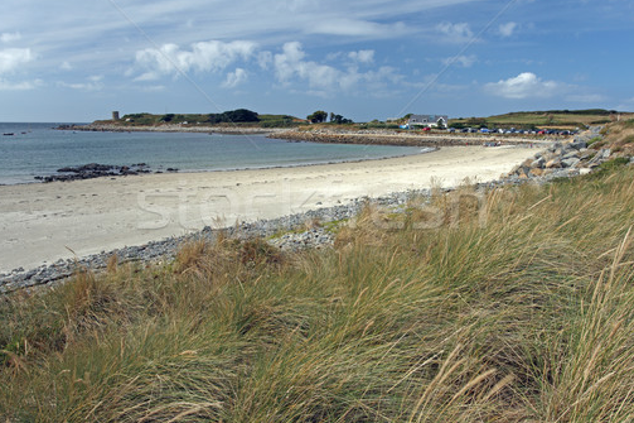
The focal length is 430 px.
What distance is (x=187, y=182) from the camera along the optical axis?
23757mm

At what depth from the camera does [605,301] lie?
8.03 feet

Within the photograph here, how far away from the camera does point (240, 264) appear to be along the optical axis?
501 cm

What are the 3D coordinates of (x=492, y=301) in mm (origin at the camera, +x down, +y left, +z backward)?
(646, -1265, -3165)

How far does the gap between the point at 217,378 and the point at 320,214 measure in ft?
33.2

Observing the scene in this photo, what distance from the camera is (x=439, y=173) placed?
24.7 meters

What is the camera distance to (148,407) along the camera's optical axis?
2.36 m

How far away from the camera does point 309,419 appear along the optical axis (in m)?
2.27

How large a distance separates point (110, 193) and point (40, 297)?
1621cm

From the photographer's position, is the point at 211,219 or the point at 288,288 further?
the point at 211,219

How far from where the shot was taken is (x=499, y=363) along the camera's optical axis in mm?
2632

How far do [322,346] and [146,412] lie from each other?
1009 mm

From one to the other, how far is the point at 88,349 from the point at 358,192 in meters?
15.7

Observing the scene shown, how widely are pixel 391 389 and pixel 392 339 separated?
0.57 m

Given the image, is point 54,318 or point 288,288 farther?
point 54,318

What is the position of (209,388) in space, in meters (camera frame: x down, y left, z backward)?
(1.01, 0.61, -2.49)

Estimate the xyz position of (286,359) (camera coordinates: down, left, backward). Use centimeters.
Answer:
(82, 17, -243)

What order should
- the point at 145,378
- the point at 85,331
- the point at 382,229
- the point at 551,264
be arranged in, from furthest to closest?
the point at 382,229 → the point at 85,331 → the point at 551,264 → the point at 145,378

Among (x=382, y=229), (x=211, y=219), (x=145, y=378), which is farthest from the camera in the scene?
(x=211, y=219)

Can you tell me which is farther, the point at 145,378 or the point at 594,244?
the point at 594,244

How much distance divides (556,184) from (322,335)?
7245 millimetres

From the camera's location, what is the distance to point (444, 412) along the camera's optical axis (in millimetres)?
2162

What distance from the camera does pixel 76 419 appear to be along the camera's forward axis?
2.21 meters
